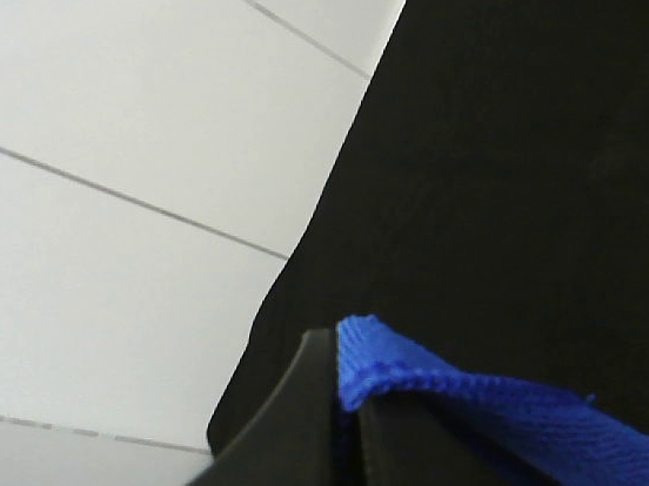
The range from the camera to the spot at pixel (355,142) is 111 cm.
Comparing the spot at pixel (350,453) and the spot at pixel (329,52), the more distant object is the spot at pixel (329,52).
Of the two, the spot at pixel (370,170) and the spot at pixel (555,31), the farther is the spot at pixel (370,170).
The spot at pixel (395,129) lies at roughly 101 cm from the camera.
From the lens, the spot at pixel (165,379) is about 103 cm away.
